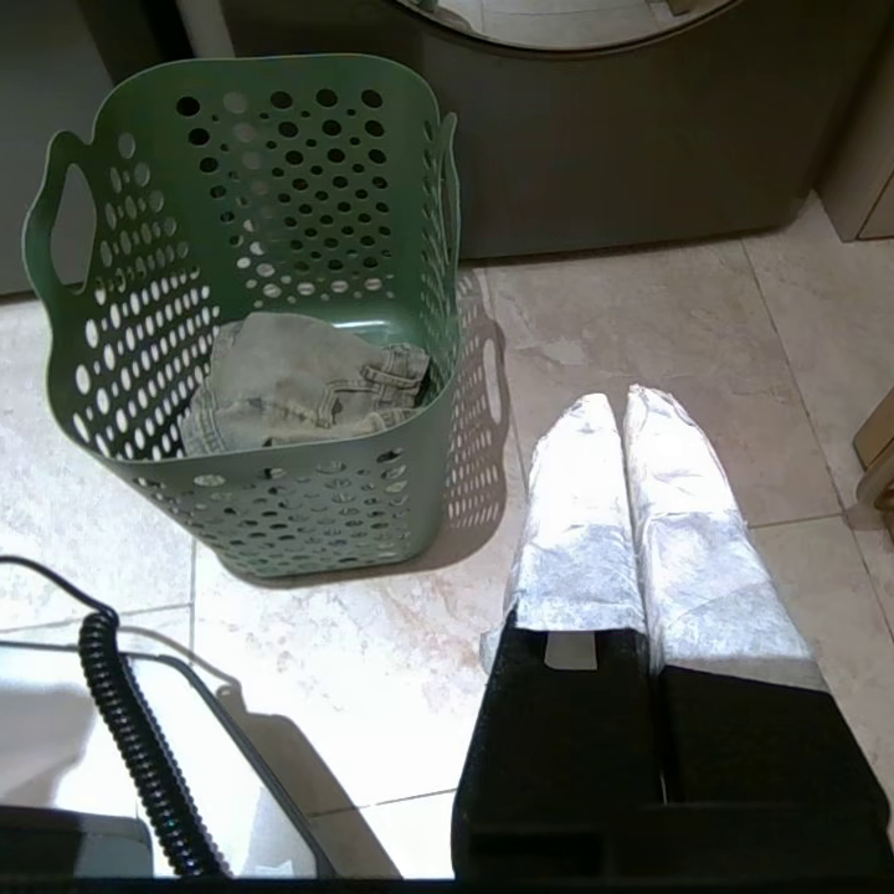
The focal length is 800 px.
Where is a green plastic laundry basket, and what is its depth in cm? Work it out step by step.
Position in the image: (266, 165)
Opposite edges: (234, 60), (254, 576)
Apparent size = sqrt((254 - 234)^2 + (576 - 60)^2) = 516 px
Actual size: about 44.9 cm
Distance from the camera = focal length * actual size / apparent size = 800 * 44.9 / 516 = 69.6 cm
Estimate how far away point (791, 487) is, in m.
0.857
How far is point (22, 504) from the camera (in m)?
0.777
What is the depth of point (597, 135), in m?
0.824
